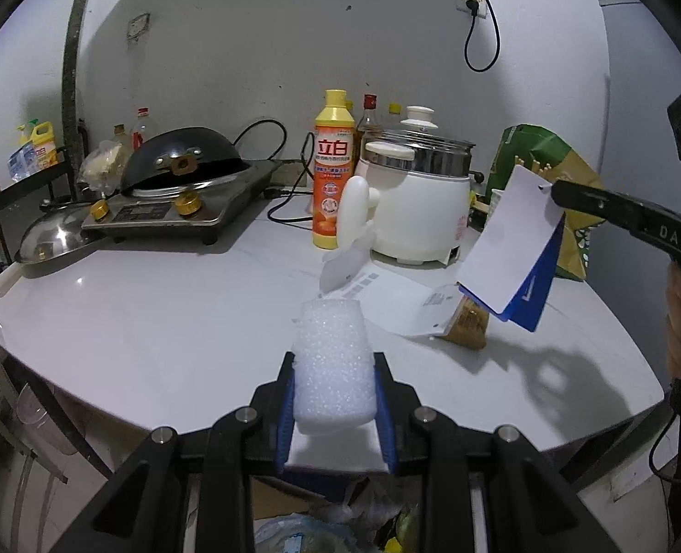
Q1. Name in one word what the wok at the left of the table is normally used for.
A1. Cooking

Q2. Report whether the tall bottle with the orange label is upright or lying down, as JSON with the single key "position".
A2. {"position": "upright"}

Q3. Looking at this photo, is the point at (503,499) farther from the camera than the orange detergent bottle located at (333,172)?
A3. No

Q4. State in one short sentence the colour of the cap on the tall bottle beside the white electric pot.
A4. The cap is yellow.

